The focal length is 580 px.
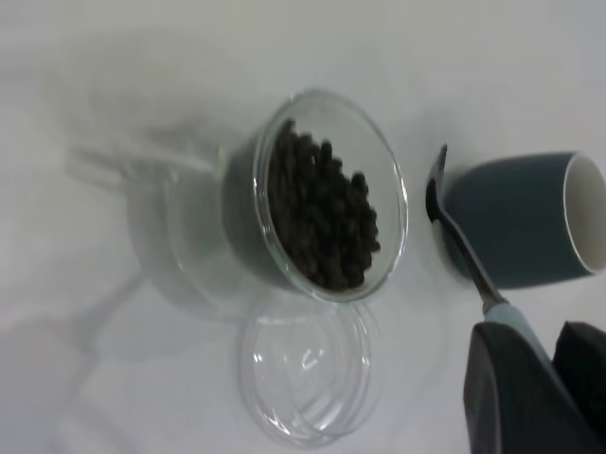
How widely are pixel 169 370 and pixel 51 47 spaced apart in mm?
152

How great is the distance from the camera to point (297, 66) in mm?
347

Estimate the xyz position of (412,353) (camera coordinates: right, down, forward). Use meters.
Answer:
(0.067, 0.078, 0.380)

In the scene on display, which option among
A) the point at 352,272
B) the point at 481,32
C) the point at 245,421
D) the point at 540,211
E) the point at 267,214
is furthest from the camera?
the point at 481,32

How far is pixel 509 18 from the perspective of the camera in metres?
0.53

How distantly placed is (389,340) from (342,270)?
0.13 metres

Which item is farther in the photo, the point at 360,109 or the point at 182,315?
the point at 360,109

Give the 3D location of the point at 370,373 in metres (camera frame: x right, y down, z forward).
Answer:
(0.037, 0.085, 0.352)

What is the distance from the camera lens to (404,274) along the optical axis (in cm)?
38.5

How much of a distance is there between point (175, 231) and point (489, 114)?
31.0 cm

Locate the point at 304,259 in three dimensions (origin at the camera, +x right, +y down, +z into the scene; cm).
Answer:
(-0.2, 1.1, 23.3)

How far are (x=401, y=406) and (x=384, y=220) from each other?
14.8cm

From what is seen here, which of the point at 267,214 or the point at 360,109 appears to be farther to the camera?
the point at 360,109

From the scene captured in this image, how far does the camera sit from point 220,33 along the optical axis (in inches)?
12.28

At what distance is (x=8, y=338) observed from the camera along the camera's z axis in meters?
0.23

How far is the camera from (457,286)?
1.389 ft

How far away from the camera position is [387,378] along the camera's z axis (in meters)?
0.36

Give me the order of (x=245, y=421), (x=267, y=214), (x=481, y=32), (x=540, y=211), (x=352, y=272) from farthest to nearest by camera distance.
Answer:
(x=481, y=32)
(x=540, y=211)
(x=245, y=421)
(x=352, y=272)
(x=267, y=214)

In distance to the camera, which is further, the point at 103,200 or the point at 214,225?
the point at 214,225

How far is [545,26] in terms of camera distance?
1.884ft

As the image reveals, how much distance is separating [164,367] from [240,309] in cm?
4.8

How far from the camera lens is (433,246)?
0.41 meters

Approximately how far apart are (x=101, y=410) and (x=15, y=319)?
52mm
